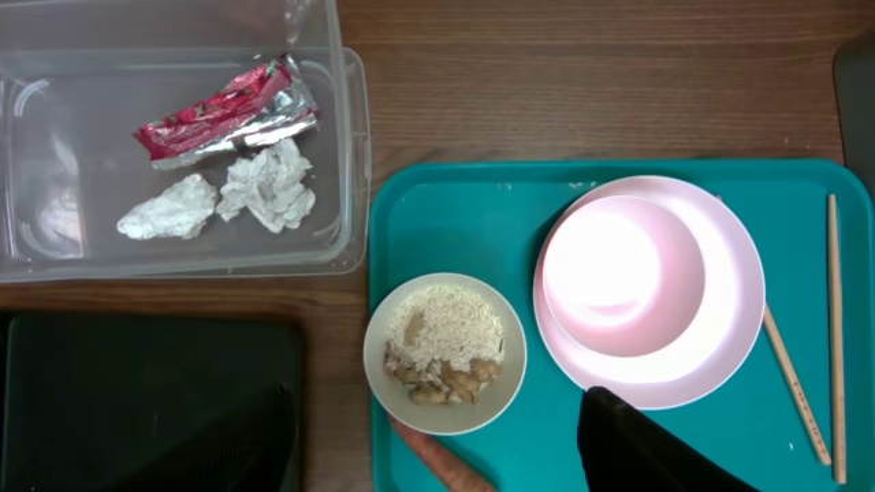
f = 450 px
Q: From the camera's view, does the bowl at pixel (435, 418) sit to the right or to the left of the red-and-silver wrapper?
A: right
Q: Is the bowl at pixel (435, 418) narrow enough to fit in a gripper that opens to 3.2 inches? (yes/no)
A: no
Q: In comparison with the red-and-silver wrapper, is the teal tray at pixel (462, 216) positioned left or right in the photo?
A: right
